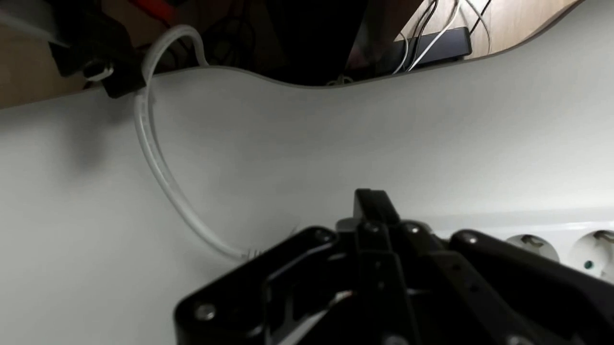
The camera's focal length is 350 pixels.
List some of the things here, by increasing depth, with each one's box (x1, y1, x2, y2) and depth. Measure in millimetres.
1. black clamp: [47, 0, 145, 98], 178 mm
2. white power strip: [437, 221, 614, 284], 203 mm
3. white cable: [134, 25, 251, 260], 220 mm
4. black power adapter: [347, 27, 472, 81], 940 mm

